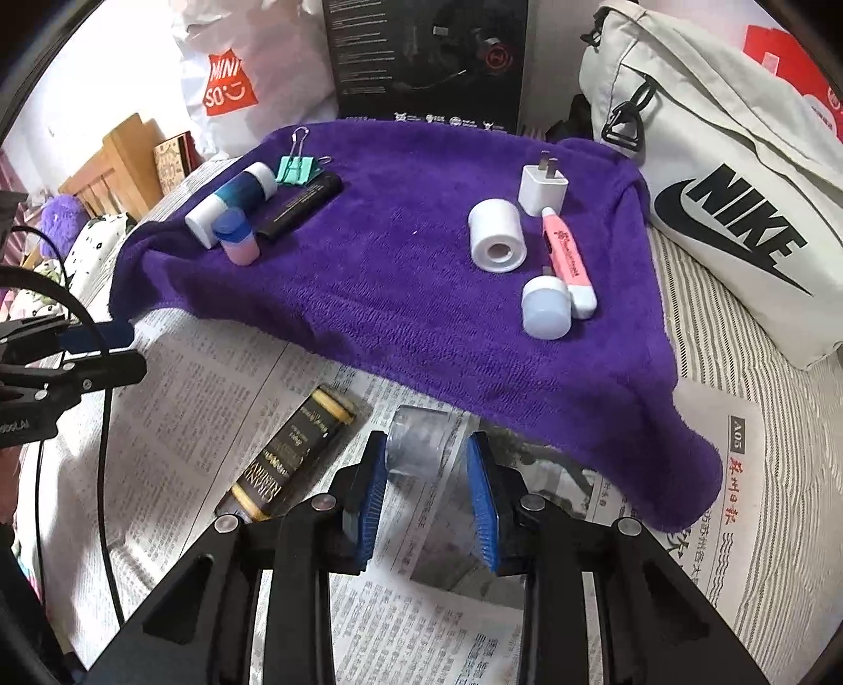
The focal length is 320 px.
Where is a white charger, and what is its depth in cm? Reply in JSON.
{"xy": [543, 185], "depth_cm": 17.6}
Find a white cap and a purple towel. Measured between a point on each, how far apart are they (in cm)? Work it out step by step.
White cap: at (547, 309), depth ≈ 13.2 cm
Purple towel: at (395, 295), depth ≈ 16.3 cm
Difference in the image plane ≈ 6.9 cm
Depth difference = 16.3 - 13.2 = 3.1 cm
Distance = √(difference in the image plane² + depth difference²) = √(6.9² + 3.1²) = 7.6 cm
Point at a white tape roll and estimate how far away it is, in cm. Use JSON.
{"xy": [498, 235], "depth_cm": 14.7}
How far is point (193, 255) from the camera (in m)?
0.191
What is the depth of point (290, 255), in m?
0.184
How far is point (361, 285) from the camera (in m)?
0.167
